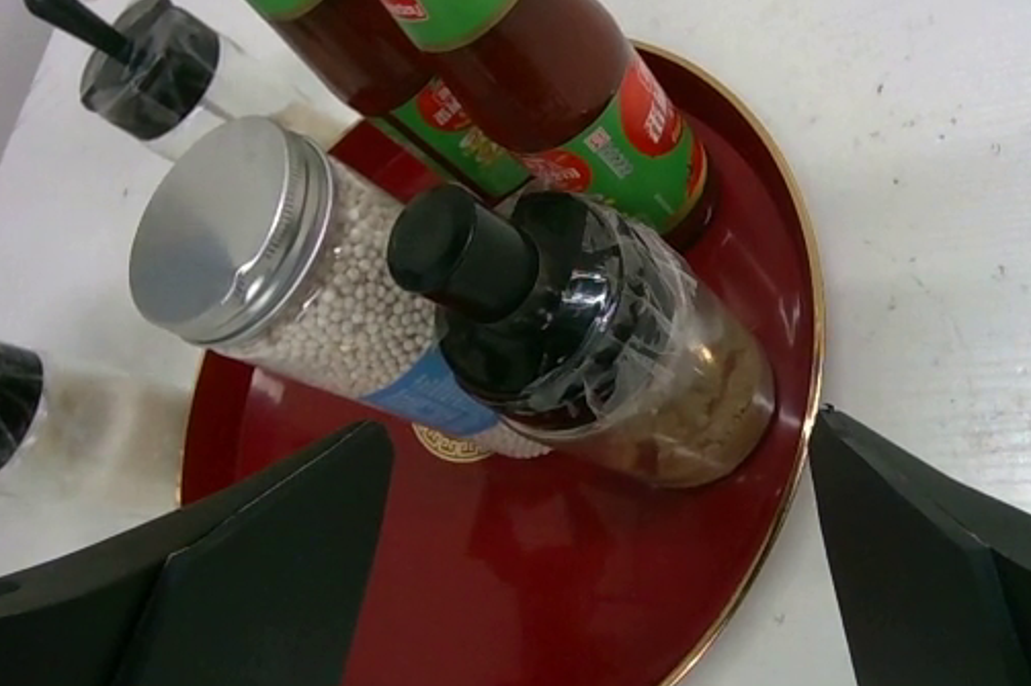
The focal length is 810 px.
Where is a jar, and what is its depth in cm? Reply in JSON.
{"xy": [263, 236], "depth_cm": 18.0}
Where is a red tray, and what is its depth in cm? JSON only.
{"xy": [550, 590], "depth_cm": 28.6}
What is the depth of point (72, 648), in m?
0.06
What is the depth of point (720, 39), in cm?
34.0
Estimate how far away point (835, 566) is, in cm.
13.3
